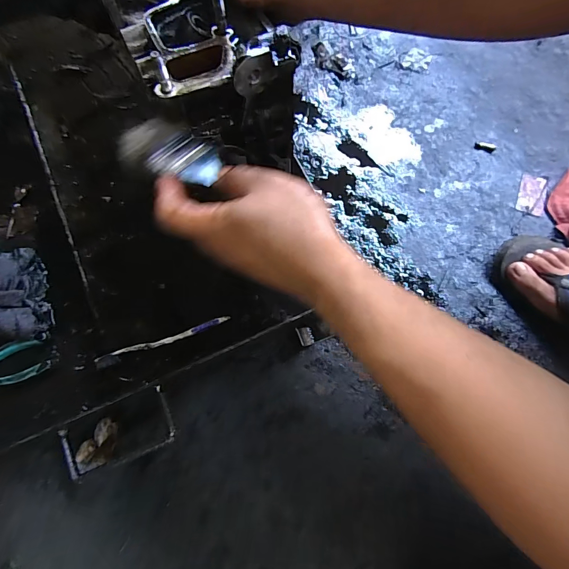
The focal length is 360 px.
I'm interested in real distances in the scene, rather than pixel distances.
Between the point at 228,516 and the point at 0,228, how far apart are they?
517mm

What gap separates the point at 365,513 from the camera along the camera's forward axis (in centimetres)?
42.0

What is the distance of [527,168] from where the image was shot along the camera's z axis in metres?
0.580

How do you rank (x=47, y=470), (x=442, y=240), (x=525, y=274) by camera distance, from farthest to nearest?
(x=442, y=240), (x=525, y=274), (x=47, y=470)

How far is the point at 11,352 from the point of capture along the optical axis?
46.4 cm

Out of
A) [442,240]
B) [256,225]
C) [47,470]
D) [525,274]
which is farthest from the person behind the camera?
[442,240]

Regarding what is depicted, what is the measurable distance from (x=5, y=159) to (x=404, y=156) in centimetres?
64.4

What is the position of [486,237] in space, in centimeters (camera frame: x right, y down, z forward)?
(30.7, -7.2, 54.4)

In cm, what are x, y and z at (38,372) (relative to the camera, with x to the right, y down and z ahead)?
(-31.4, 11.3, 45.6)

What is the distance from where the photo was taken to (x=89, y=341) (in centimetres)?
48.3

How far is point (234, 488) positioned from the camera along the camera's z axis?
1.434 feet

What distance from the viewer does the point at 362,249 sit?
0.535 meters

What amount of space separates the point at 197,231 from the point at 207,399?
29.3 centimetres

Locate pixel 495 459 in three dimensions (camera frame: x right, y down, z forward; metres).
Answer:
(0.108, 0.090, 0.182)

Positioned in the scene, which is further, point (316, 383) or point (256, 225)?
point (316, 383)

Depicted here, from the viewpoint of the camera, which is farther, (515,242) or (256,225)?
(515,242)

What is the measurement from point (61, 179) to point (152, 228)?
17.3 cm

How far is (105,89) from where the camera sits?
60.4 centimetres

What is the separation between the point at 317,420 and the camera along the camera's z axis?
0.461m

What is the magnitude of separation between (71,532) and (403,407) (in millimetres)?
452

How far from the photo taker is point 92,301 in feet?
1.642

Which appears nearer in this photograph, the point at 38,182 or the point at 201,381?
the point at 201,381

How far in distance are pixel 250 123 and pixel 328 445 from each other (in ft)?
1.249
